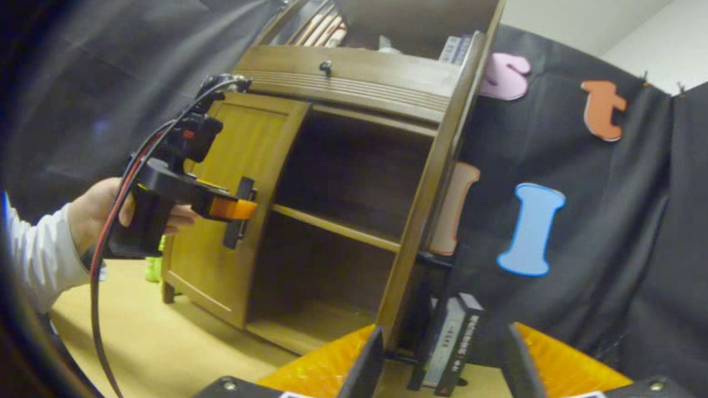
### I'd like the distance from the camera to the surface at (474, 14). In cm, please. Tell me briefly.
The depth of the surface at (474, 14) is 61.3 centimetres.

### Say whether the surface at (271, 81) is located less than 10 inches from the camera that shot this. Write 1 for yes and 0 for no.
0

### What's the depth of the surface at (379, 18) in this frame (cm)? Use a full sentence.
In this image, the depth of the surface at (379, 18) is roughly 78.8 centimetres.

